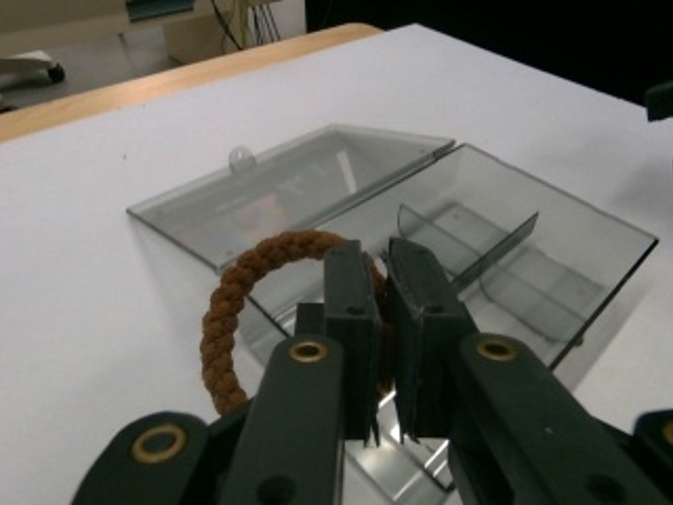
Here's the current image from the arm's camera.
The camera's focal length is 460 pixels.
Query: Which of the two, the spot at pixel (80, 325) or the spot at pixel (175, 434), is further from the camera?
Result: The spot at pixel (80, 325) is the more distant one.
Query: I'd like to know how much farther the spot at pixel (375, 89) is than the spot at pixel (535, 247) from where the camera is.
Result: Approximately 0.158 m.
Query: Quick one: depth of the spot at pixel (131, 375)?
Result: Approximately 0.209 m.
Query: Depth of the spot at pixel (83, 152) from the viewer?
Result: The depth is 0.339 m.
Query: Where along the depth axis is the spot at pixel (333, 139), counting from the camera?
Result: The spot at pixel (333, 139) sits about 0.372 m away.
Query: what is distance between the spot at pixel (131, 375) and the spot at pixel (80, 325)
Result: approx 0.044 m
